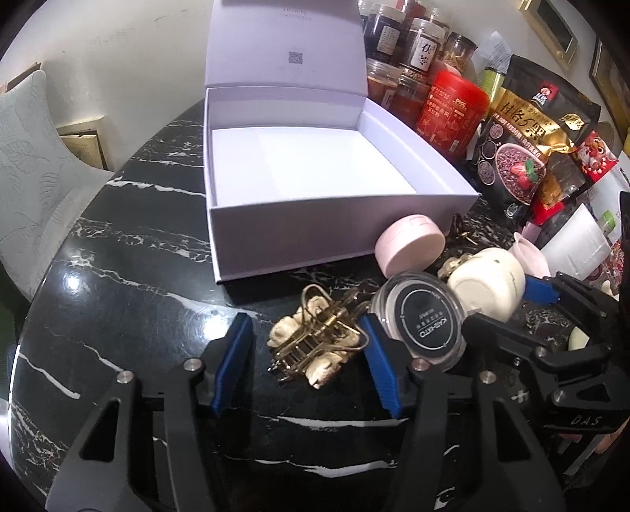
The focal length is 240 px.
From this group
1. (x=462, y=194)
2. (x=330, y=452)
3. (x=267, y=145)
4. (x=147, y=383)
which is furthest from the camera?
(x=267, y=145)

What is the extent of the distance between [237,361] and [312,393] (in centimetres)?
5.2

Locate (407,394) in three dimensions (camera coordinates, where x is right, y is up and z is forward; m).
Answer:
(0.033, -0.046, 0.064)

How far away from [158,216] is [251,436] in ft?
0.547

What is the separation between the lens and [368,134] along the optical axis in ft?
1.006

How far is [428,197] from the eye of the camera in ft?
0.491

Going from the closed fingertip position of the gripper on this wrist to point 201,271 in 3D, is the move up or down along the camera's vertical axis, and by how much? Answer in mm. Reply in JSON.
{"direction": "up", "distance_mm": 23}

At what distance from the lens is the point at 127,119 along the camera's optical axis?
1.569 ft

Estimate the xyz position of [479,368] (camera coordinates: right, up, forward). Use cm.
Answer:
(13.4, -9.0, 13.7)

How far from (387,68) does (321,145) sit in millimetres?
168

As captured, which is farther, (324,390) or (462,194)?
(462,194)

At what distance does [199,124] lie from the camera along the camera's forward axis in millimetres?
269

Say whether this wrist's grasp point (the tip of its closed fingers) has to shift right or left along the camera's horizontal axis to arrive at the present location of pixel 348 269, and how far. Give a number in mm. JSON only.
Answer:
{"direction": "right", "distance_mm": 29}

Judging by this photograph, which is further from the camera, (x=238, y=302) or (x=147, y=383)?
(x=238, y=302)

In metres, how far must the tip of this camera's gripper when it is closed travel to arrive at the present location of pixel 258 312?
0.030

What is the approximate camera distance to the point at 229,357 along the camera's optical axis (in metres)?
0.082

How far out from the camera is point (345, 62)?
25.9 centimetres

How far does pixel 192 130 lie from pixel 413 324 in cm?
31.5

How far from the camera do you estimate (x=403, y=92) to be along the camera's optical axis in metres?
0.310

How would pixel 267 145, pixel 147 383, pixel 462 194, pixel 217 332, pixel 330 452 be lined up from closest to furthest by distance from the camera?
pixel 147 383 → pixel 330 452 → pixel 217 332 → pixel 462 194 → pixel 267 145

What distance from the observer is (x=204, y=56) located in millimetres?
375

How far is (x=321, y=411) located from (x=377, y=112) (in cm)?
33.7

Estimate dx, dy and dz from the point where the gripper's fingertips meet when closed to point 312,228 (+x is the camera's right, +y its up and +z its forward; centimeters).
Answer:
(0.3, 4.8, 0.5)

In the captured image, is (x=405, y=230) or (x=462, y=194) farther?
(x=462, y=194)

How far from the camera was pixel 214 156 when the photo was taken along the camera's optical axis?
8.62 inches

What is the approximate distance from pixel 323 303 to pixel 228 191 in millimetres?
126

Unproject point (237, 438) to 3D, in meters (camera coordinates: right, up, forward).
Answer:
(-0.035, -0.094, 0.091)
